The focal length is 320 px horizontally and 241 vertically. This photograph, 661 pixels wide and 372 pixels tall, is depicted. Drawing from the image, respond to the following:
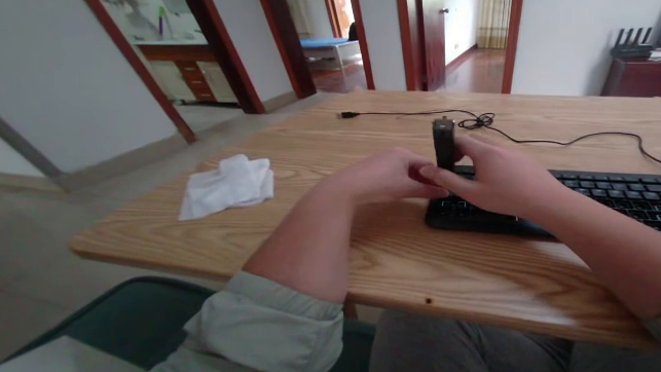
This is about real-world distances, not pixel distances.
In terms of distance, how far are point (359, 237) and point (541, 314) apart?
0.198m

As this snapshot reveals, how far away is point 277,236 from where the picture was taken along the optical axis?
0.978 ft

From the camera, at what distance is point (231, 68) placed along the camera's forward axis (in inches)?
111.63

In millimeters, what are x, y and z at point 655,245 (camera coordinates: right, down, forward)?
(217, 56, 162)

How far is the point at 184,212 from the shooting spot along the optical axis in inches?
18.96

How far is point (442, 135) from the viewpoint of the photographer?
0.252m

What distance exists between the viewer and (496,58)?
15.813ft

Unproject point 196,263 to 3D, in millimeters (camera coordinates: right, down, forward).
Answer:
(-126, 104, 391)

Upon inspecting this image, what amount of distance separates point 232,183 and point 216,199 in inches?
1.76

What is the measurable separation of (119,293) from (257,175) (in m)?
0.601

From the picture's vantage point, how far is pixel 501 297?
24.4 centimetres

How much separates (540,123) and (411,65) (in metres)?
2.340

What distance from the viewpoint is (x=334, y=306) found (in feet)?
0.884

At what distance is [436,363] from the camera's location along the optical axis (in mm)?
414

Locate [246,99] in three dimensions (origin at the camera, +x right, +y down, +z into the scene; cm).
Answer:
(-67.1, -100.1, 310.4)

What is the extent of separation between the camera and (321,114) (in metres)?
0.775
